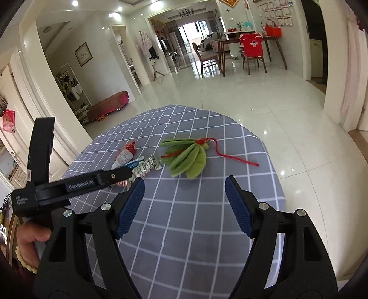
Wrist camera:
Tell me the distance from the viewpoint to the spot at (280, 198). Approximately 13.0 centimetres.
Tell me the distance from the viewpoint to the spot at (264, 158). Approximately 17.9 centimetres.
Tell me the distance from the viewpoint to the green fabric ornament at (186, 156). Approximately 21.3 centimetres.
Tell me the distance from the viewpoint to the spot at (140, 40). Approximately 326.5 centimetres.
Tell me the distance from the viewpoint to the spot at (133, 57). Approximately 335.7 centimetres.
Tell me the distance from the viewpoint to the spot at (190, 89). Approximately 244.7 centimetres.
